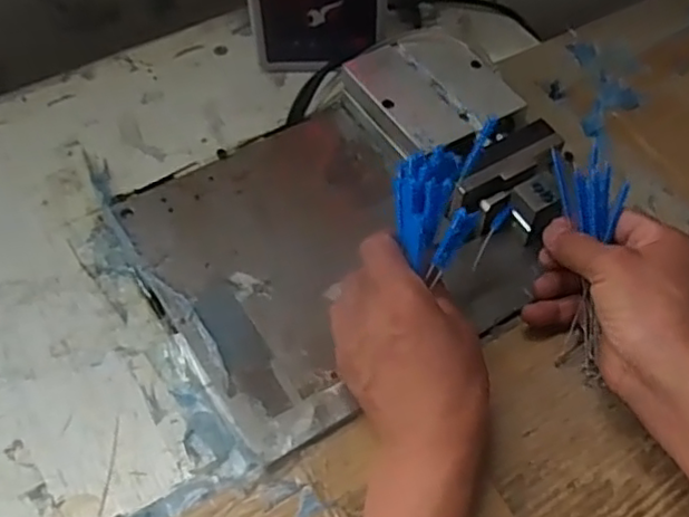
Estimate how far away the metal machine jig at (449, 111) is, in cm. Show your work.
Edge pixels: (371, 49), (510, 195)
Physical size ≈ 15.3 cm
Size in pixels = √((510 − 371)² + (195 − 49)²) = 202 px
Focal length ≈ 700 px
Depth = focal length × physical size ÷ size in pixels = 700 × 15.3 ÷ 202 = 53.0 cm
